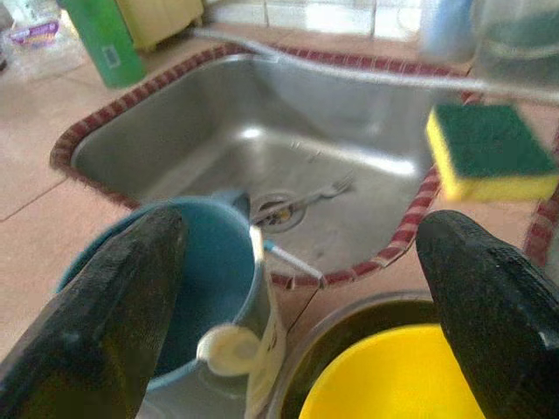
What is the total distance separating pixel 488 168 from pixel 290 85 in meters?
0.345

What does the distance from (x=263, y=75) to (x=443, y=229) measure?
1.676 feet

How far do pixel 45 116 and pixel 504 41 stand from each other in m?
0.546

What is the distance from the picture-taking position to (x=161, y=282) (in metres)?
0.079

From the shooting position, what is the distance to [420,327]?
0.154m

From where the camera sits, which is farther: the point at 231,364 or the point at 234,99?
the point at 234,99

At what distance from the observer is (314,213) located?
0.499m

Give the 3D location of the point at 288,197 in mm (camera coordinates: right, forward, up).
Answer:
(13, 529, 14)

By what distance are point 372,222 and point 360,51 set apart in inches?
9.09

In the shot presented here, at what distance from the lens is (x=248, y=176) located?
22.99 inches

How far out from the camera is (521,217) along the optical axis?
245 millimetres

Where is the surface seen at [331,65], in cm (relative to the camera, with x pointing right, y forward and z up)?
(6.9, 46.4, 18.9)

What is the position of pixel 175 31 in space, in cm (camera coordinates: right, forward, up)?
(-17.1, 57.3, 28.8)

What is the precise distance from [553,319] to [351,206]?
43.9cm

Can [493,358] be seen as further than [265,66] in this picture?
No

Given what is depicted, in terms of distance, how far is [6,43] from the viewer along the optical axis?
0.574 m

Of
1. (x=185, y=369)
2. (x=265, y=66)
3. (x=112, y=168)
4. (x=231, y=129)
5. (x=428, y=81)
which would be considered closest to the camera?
(x=185, y=369)

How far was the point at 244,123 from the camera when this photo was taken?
2.001 ft

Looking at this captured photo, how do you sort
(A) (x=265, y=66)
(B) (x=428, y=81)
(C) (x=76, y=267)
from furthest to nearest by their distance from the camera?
(A) (x=265, y=66)
(B) (x=428, y=81)
(C) (x=76, y=267)

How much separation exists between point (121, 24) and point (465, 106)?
17.20 inches

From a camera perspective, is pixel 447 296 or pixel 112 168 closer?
pixel 447 296

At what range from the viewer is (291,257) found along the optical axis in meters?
0.453

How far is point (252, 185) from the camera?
0.565m
